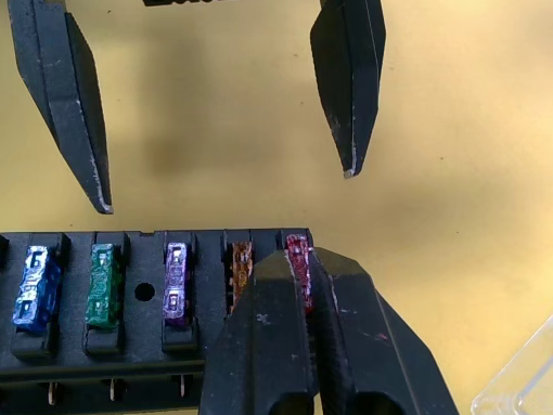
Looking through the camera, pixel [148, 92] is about 17 centimetres away.
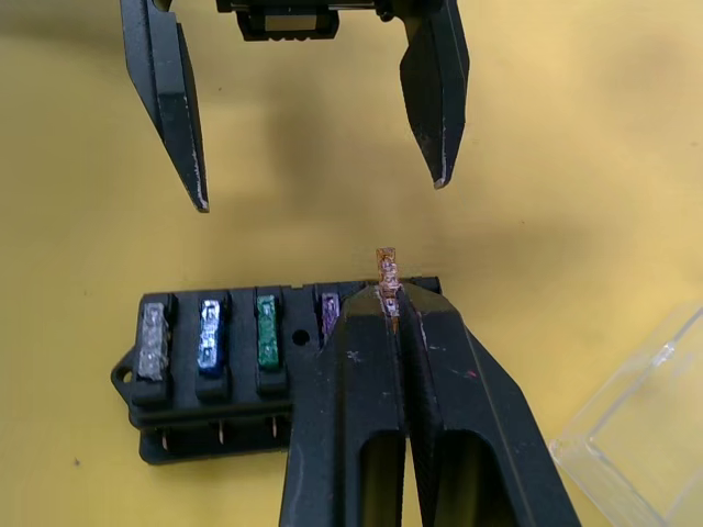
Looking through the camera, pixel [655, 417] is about 15 centimetres away.
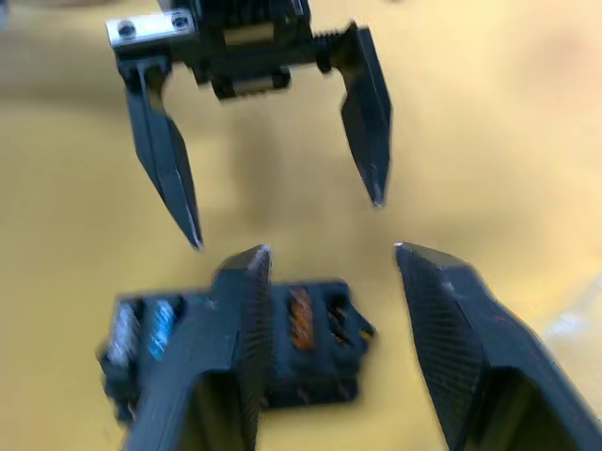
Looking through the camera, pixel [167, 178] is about 14 centimetres away.
